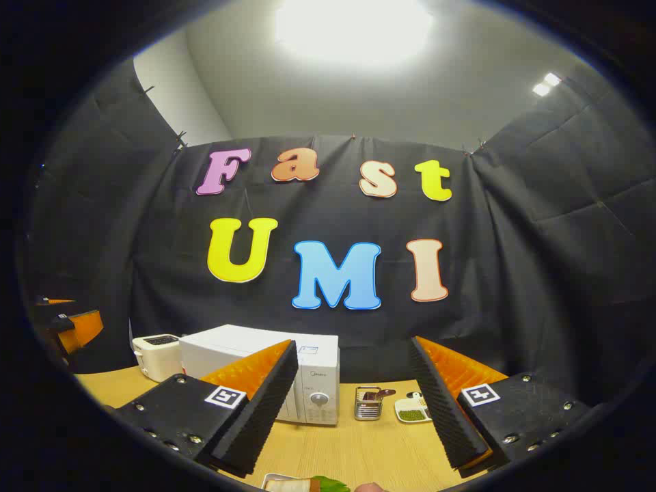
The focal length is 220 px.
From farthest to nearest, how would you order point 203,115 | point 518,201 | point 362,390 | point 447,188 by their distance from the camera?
point 203,115
point 447,188
point 518,201
point 362,390

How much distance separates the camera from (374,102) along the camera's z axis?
1.81 meters

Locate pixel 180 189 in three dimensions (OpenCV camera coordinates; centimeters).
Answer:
(-84.1, -35.7, 99.4)

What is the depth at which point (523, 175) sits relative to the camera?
66.6 centimetres

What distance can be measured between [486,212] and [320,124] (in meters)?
2.19

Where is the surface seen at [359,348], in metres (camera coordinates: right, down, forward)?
(0.112, 0.442, 0.750)

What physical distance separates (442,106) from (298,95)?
5.058 feet

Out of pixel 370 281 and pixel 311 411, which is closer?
pixel 311 411

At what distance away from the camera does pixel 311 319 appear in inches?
31.42

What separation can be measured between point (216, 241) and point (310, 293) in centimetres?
49.5

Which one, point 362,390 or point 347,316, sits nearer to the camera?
point 362,390

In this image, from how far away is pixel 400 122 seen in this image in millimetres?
2013

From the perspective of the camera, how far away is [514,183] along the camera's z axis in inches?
28.67

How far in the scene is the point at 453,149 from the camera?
43.61 inches

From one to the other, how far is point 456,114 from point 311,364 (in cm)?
267.3

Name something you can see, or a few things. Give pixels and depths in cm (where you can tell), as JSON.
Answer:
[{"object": "small metal holder", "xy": [367, 403], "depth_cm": 41.5}, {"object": "food", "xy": [314, 484]}, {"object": "dial panel", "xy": [319, 400], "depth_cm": 36.9}]

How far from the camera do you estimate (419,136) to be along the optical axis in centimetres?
213.4

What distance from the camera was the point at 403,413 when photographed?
0.40 meters
